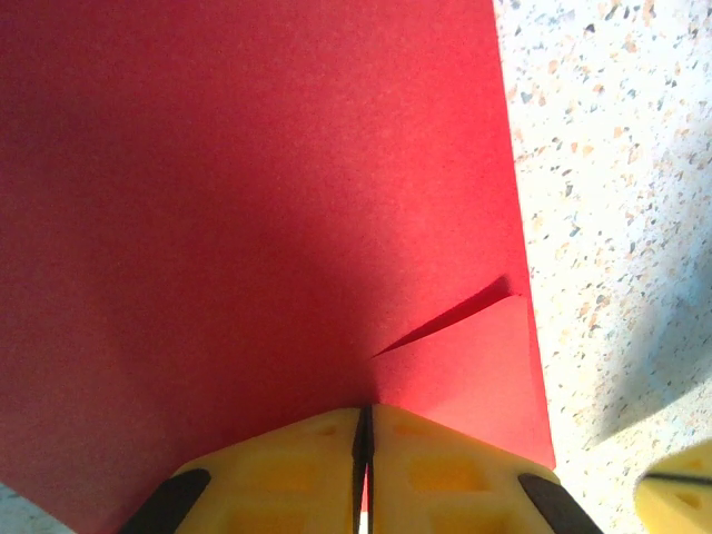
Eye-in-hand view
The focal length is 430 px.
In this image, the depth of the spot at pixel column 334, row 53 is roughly 61 millimeters.
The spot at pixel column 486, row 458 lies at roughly 66 millimeters from the camera.
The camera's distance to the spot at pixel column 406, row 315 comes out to 85 millimeters.
